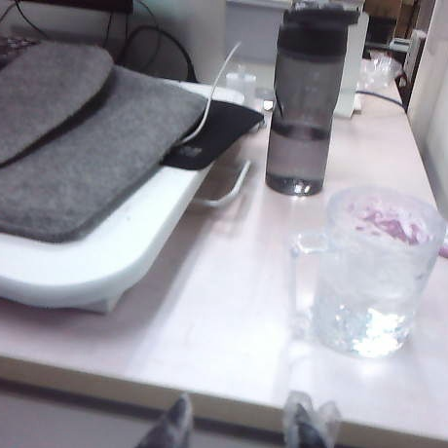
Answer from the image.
Would you say the dark grey lidded tumbler is less than 1000 mm from the gripper's fingertips? True or false? Answer: True.
